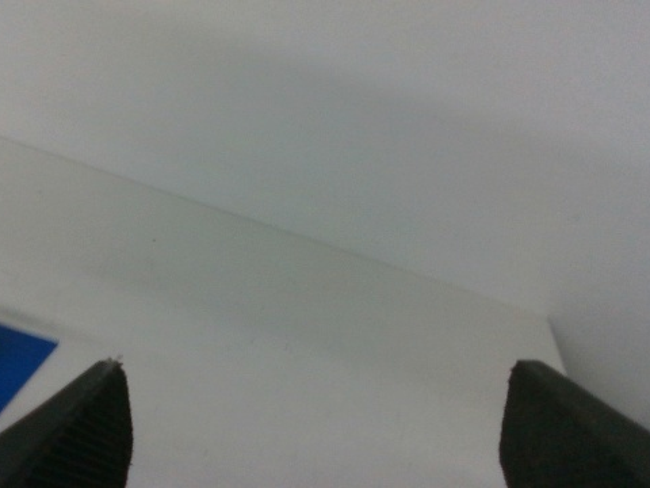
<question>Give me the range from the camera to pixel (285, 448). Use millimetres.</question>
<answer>382 mm</answer>
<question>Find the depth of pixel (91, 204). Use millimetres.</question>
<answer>574 mm</answer>
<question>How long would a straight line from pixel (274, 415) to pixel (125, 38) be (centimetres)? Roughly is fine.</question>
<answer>39 cm</answer>
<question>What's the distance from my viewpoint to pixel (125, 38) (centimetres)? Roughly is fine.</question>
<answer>58 cm</answer>
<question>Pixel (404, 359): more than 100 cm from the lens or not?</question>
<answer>no</answer>
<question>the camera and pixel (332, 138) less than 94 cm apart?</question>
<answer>yes</answer>
